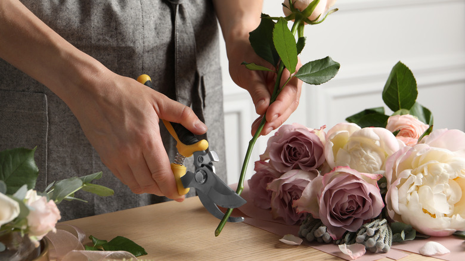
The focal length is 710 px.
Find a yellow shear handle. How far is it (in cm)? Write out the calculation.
Location: (180, 145)
Edge pixels: (145, 74), (188, 191)
Size in pixels = √((188 − 145)² + (191 − 74)²) = 125 px
Physical size ≈ 14.4 cm
Depth = focal length × physical size / size in pixels = 710 × 14.4 / 125 = 81.8 cm
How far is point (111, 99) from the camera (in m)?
0.80
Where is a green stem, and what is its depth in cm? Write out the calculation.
Location: (254, 138)
Edge pixels: (218, 235), (298, 22)
Size in pixels = √((298 − 218)² + (235 − 22)²) = 228 px
Physical size ≈ 26.8 cm
Depth = focal length × physical size / size in pixels = 710 × 26.8 / 228 = 83.5 cm
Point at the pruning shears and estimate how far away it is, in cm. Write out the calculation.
Location: (202, 170)
Edge pixels: (139, 77), (232, 221)
Size in pixels = √((232 − 139)² + (221 − 77)²) = 171 px
Physical size ≈ 19.5 cm
Depth = focal length × physical size / size in pixels = 710 × 19.5 / 171 = 81.0 cm
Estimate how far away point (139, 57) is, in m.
1.03
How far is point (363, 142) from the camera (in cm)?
80.4
